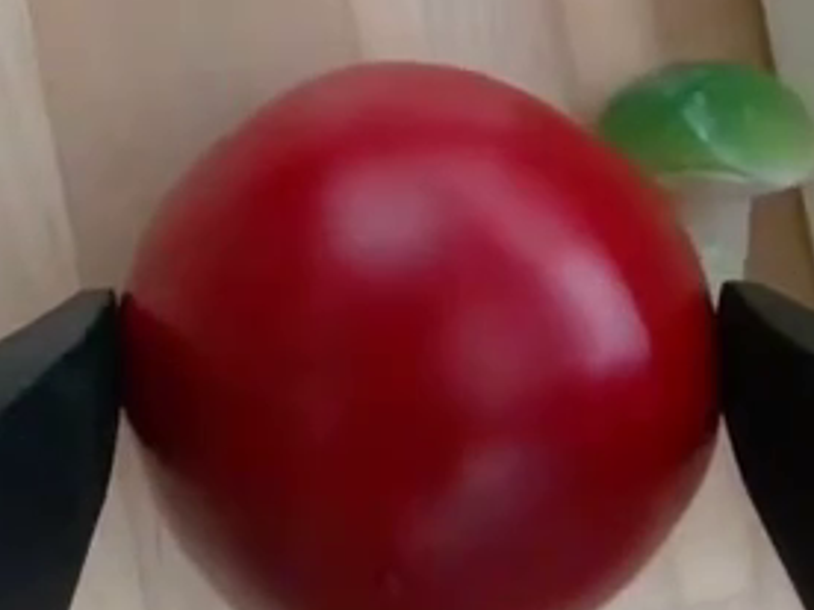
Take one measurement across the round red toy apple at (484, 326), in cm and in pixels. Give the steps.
Physical size ≈ 5.6 cm
Edges: (190, 504), (672, 213)
Apparent size = √((672 - 190)² + (504 - 213)²) = 563 px
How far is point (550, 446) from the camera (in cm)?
8.6
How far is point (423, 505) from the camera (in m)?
0.09
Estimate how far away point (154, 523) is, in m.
0.14
